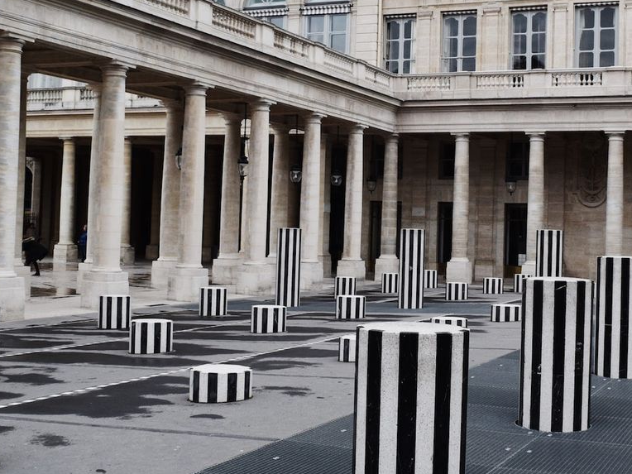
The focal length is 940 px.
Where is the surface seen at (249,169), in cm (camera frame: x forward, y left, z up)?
(2964, 205, 210)

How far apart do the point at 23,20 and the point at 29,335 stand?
21.6 ft

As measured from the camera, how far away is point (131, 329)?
15825 millimetres

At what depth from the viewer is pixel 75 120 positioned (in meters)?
41.8

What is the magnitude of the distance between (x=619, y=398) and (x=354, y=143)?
22.9 meters

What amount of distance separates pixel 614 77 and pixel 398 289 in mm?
13608

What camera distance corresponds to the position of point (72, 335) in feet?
59.9

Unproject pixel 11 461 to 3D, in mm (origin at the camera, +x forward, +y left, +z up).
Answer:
(8516, 2599, -1919)

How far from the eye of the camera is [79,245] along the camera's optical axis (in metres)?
47.3

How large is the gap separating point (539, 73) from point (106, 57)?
18499 mm

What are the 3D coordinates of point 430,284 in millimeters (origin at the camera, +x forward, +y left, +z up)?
(31903, -3904, -1603)

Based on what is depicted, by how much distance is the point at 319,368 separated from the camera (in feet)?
46.4

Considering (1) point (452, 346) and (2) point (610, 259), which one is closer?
(1) point (452, 346)

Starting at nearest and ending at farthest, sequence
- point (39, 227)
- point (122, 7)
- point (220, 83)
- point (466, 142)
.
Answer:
point (122, 7), point (220, 83), point (466, 142), point (39, 227)

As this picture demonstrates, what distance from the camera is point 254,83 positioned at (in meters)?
27.6

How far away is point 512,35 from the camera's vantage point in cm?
3699

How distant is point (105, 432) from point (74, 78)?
59.6 ft

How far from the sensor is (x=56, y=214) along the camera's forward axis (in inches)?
2148

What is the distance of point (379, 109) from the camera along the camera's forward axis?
35387 millimetres

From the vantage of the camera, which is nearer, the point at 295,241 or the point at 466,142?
the point at 295,241

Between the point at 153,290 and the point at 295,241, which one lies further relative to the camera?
the point at 153,290

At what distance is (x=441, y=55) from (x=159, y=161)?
66.3 feet

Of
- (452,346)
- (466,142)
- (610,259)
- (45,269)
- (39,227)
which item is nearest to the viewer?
(452,346)
